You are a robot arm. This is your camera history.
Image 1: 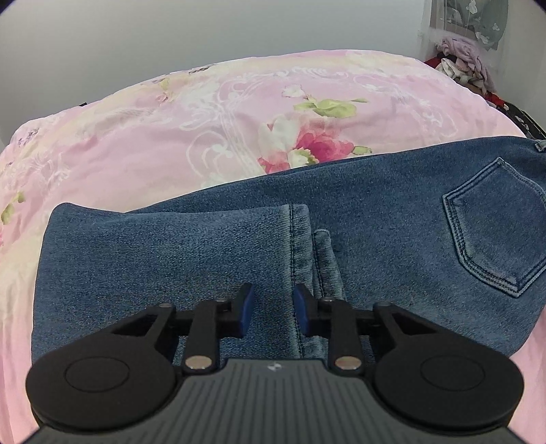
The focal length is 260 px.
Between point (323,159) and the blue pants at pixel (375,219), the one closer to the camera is the blue pants at pixel (375,219).
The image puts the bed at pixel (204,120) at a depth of 31.7 cm.
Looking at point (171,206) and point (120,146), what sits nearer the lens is point (171,206).
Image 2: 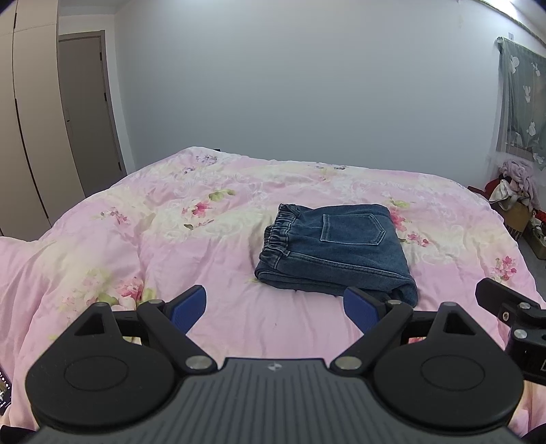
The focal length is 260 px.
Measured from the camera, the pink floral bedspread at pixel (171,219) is 74.8 cm away.
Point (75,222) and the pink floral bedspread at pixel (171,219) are 30.7 cm apart.
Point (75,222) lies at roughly 56.4 cm from the camera.
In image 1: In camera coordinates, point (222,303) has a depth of 9.9 cm.
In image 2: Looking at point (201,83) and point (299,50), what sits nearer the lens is point (299,50).
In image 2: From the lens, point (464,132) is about 157.1 cm away.
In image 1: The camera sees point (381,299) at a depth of 15.4 cm.
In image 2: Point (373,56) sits 153.6 cm from the camera.
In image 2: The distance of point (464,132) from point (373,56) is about 98.3 cm.
